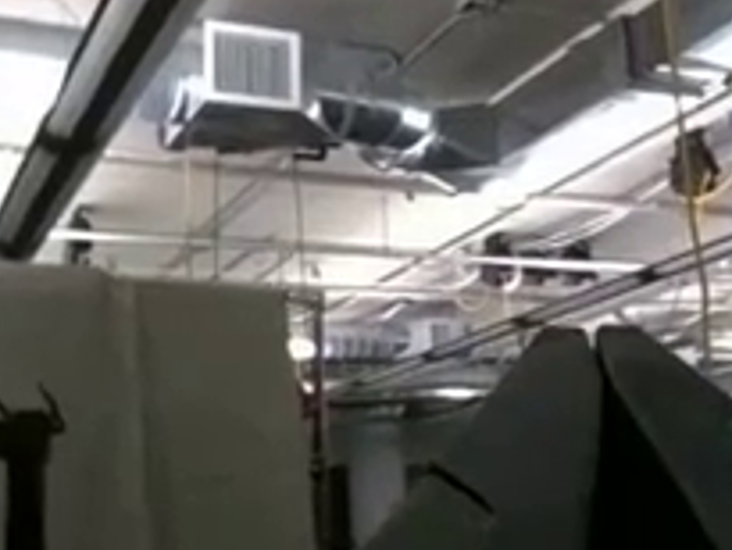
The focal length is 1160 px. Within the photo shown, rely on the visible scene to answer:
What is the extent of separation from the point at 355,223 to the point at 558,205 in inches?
37.76

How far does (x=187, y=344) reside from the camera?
2469 millimetres

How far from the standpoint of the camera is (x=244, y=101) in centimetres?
396.3

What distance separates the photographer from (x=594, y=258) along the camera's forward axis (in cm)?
561.5

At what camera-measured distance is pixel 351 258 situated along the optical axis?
553.5 cm

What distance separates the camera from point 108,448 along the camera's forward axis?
92.58 inches

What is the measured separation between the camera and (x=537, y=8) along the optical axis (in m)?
4.128

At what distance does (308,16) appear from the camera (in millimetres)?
4165

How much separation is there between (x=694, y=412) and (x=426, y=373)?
18.446ft

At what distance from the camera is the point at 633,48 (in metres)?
4.133

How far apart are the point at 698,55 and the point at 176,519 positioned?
2545mm

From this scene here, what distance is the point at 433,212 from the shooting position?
5.359 metres

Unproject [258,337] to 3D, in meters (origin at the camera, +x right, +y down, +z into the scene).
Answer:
(-0.224, 0.131, 2.547)

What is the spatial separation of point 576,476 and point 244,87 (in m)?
3.967

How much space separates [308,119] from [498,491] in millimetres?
4099

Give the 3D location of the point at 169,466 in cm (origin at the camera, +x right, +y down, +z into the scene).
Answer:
(-38.7, 37.9, 240.9)

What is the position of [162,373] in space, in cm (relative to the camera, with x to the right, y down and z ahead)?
(-40.8, 19.6, 243.5)
